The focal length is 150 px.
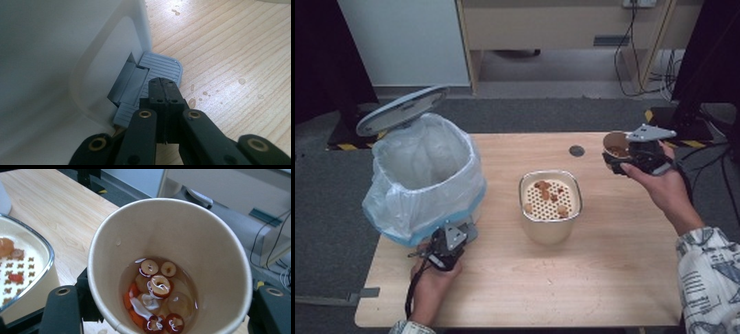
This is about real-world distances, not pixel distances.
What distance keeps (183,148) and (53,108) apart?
0.210 ft

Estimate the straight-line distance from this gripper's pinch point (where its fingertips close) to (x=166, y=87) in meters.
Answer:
0.023

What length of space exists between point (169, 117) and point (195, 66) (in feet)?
0.253

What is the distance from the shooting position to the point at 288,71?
12.0 cm

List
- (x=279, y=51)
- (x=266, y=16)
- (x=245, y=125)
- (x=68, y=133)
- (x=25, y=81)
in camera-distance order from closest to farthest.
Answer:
(x=25, y=81)
(x=68, y=133)
(x=245, y=125)
(x=279, y=51)
(x=266, y=16)

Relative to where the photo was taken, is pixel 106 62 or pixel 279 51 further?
pixel 279 51

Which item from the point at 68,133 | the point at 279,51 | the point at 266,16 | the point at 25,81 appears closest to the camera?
the point at 25,81

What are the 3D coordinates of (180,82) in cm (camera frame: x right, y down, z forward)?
(3.2, 0.0, 13.4)

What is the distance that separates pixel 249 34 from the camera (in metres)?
0.144

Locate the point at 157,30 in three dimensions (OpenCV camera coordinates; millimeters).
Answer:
(14, -60, 172)

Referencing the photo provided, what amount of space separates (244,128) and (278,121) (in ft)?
0.075

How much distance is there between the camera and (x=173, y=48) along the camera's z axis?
155 millimetres

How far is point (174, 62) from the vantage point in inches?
5.12

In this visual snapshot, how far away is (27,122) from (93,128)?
31mm

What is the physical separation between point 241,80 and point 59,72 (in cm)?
13.1

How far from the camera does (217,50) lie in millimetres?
143

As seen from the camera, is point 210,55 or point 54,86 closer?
point 54,86

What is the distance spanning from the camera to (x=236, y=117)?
0.365 feet

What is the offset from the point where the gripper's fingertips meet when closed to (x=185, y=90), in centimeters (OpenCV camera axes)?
(2.5, -0.1, 1.6)

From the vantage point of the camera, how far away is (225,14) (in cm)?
16.3

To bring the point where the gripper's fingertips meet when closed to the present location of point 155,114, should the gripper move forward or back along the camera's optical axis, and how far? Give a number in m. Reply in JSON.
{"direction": "back", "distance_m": 0.043}

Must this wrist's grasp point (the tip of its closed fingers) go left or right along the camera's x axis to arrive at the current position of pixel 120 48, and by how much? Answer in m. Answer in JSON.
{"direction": "left", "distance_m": 0.026}

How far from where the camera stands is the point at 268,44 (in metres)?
0.135

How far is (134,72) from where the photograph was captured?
12.9 cm

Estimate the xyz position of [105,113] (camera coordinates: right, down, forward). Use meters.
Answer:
(-0.029, 0.022, 0.106)

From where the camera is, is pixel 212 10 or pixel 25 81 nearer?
pixel 25 81

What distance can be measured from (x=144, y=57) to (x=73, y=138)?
0.083 m
